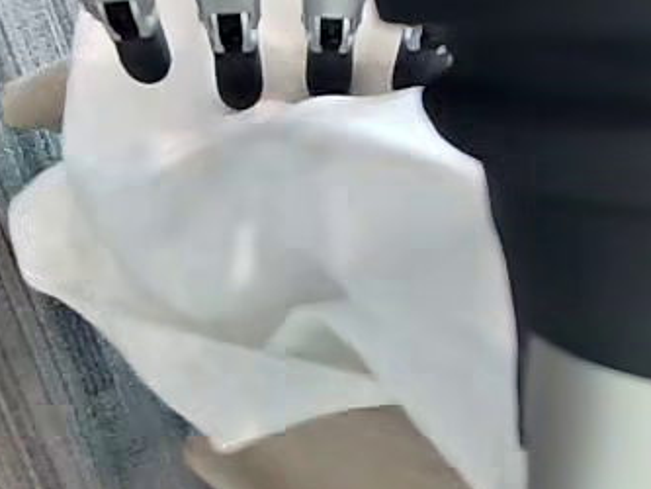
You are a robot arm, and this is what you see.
(1) What's nearer the camera in this picture, the spot at pixel (352,24) or the spot at pixel (593,464)?
Solution: the spot at pixel (593,464)
(2) Work out how far the spot at pixel (106,386) is from the camera's viewpoint. Answer in inches.
Solution: 21.5in
(3) Compared with the spot at pixel (40,480), is the spot at pixel (489,61) closer to the camera? (Y/N)
Solution: Y
